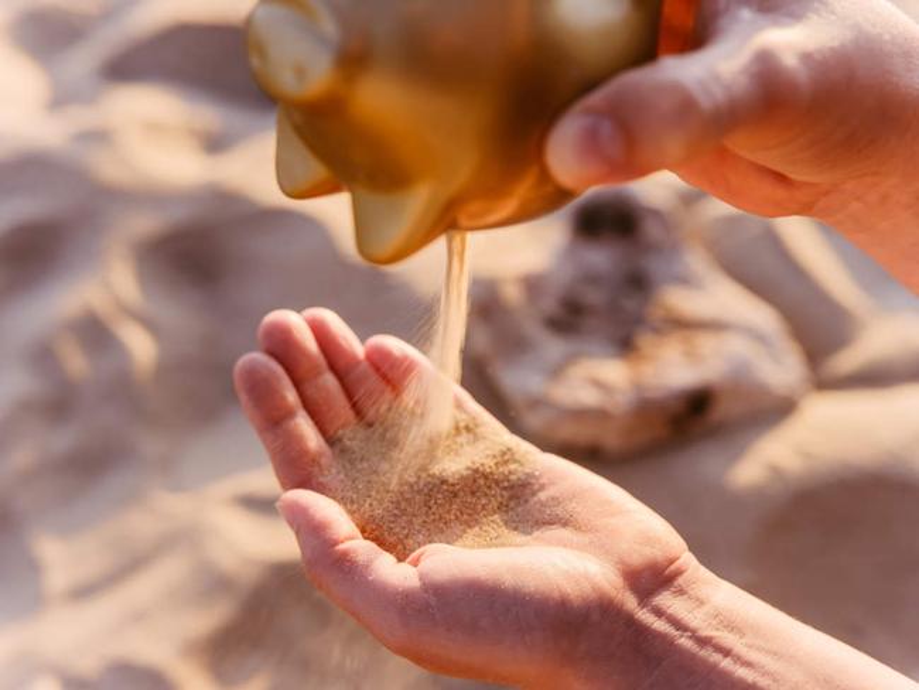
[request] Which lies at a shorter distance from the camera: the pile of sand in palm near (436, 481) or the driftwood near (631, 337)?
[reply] The pile of sand in palm is nearer.
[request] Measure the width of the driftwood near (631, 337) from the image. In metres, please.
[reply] It's about 0.161 m across.
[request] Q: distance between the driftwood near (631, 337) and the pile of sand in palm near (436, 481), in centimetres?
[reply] Around 17.8 cm, point to point.
